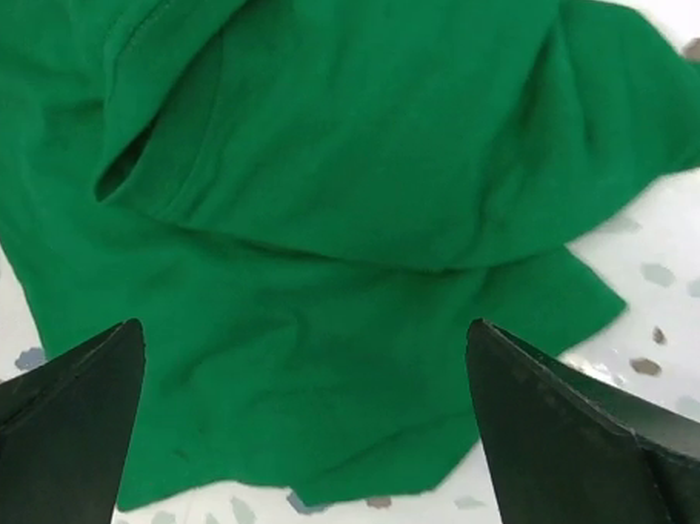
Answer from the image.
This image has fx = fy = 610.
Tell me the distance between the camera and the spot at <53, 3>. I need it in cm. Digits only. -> 20.0
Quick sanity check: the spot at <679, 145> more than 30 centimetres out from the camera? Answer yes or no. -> no
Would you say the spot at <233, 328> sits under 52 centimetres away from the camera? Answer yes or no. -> yes
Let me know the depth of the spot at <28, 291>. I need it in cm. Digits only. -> 24.7
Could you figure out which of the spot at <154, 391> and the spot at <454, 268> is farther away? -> spot at <154, 391>
